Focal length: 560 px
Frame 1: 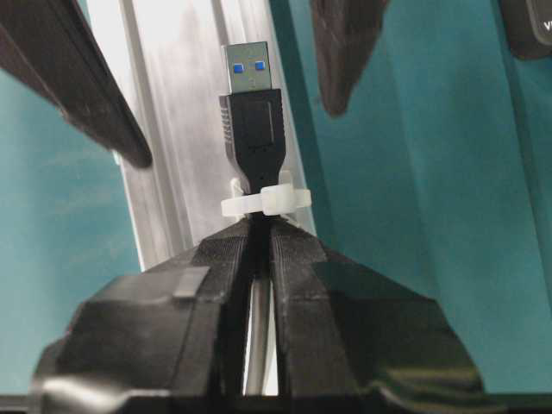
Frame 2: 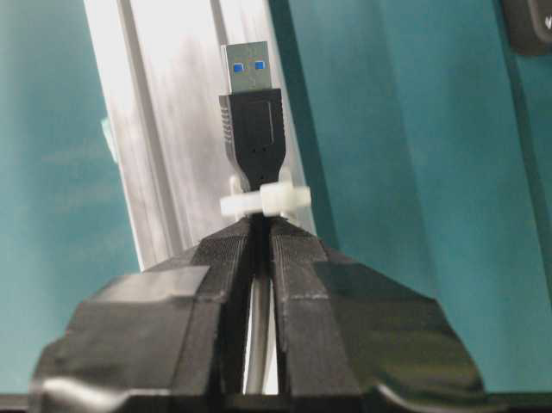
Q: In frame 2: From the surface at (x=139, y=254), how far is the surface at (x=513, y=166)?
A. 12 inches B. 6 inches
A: B
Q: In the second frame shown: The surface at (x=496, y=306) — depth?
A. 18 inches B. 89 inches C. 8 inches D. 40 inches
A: C
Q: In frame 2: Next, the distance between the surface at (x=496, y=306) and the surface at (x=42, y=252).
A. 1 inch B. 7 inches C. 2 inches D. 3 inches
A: B
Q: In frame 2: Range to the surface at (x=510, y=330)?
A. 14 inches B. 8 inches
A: B
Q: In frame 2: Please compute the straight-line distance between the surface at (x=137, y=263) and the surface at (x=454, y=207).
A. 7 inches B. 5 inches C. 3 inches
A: B
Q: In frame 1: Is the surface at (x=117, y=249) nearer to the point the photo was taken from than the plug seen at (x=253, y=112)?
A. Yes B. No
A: B
